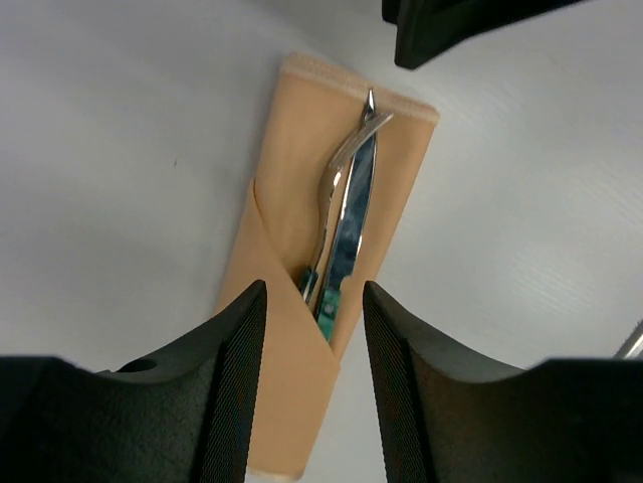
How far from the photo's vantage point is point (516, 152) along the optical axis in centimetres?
25.6

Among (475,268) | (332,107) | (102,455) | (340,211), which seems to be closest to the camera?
(102,455)

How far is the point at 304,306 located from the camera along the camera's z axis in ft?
0.774

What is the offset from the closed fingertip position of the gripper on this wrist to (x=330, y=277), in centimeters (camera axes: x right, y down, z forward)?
(0.8, 0.2, 9.6)

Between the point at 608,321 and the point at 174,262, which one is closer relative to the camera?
the point at 174,262

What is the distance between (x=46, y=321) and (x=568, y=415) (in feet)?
0.928

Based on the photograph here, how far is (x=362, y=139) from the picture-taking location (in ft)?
0.730

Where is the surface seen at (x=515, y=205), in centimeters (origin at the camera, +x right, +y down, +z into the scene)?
(13.1, -2.6, 26.7)

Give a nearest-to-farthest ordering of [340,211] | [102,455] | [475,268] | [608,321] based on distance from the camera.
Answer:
[102,455] → [340,211] → [475,268] → [608,321]

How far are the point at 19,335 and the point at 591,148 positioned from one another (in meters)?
0.388

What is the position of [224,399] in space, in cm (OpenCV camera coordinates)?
(-2.0, 3.3, 8.2)

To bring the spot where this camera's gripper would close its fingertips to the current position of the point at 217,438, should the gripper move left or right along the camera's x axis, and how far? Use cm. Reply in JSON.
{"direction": "left", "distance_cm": 1.7}

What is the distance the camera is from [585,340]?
30.7cm

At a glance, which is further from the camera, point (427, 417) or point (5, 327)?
point (5, 327)

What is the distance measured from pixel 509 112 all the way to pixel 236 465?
0.817ft

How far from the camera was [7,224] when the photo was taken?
8.76 inches

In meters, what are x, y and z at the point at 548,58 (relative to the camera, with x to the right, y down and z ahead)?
(0.141, -0.115, 0.243)

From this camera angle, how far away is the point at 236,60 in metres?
0.218

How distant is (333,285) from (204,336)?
0.514 feet

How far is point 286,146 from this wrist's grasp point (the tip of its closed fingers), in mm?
99

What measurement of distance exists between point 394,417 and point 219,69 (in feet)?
0.656

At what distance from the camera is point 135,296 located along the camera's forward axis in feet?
0.801

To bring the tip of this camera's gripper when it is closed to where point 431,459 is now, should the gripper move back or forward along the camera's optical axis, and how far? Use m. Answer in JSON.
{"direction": "back", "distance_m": 0.081}

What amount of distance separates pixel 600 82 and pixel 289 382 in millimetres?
279

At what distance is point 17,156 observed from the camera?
0.214 metres

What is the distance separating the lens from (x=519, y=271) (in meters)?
0.281

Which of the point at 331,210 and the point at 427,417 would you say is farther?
the point at 331,210
